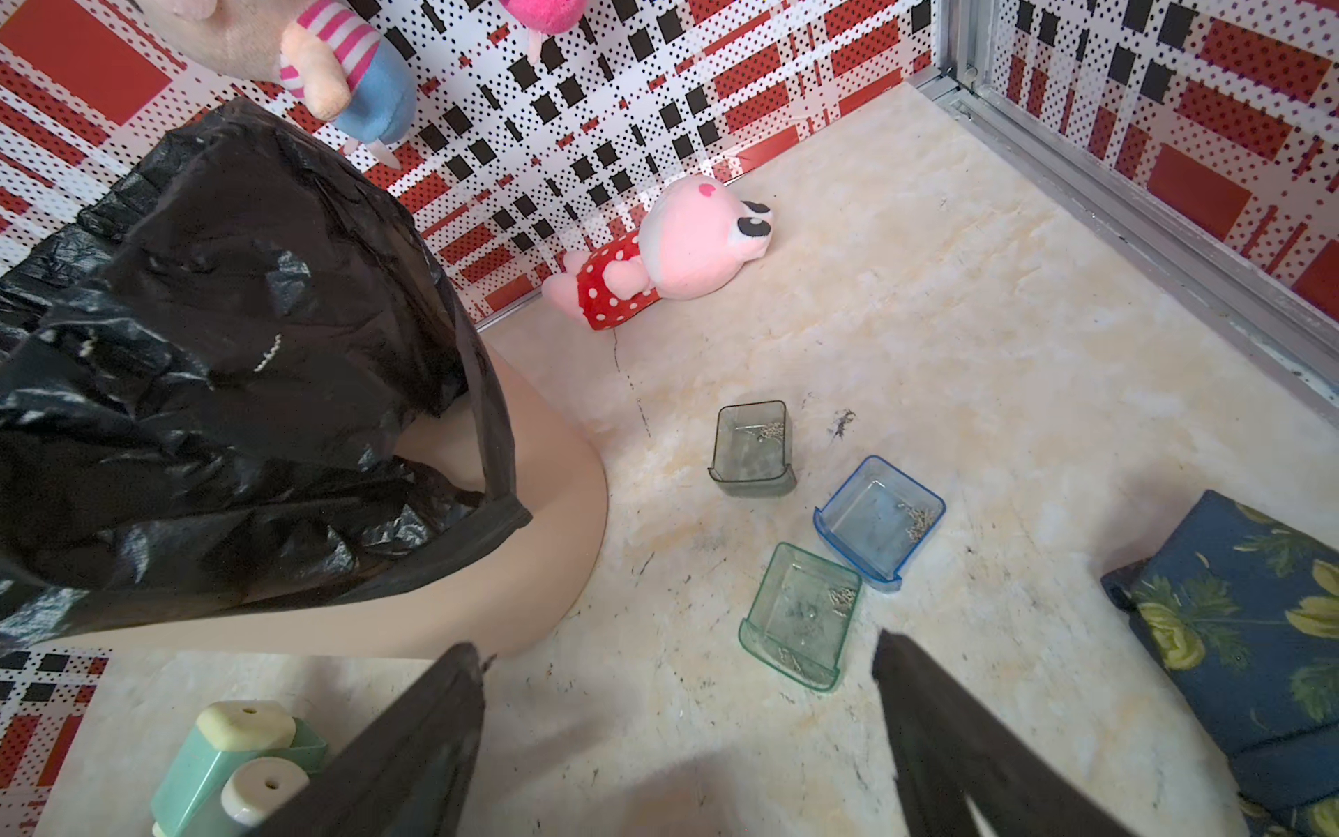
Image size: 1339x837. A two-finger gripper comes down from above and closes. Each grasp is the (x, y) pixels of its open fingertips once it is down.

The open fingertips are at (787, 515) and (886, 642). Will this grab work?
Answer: No

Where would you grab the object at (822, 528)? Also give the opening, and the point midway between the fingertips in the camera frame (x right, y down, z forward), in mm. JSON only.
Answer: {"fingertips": [[802, 501], [911, 619]], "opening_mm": 88, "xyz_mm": [108, 81, 286]}

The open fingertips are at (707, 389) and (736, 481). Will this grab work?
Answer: No

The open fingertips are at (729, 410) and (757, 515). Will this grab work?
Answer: Yes

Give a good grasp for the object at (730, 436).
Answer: [[709, 460], [808, 452]]

